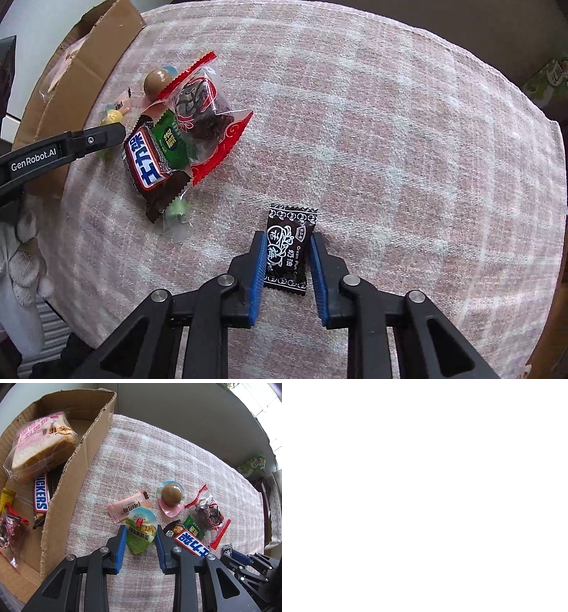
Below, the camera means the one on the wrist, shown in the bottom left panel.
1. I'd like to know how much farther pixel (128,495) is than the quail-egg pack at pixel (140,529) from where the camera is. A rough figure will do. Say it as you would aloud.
three centimetres
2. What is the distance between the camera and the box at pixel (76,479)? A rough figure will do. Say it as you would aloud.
nine centimetres
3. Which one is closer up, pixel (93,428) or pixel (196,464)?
pixel (93,428)
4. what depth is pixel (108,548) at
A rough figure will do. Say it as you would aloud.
eight centimetres
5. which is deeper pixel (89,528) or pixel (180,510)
pixel (180,510)
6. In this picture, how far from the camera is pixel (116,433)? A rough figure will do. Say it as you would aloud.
sixteen centimetres
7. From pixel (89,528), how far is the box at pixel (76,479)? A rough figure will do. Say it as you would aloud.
six centimetres
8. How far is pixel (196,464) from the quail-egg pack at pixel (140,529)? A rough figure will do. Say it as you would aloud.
sixteen centimetres
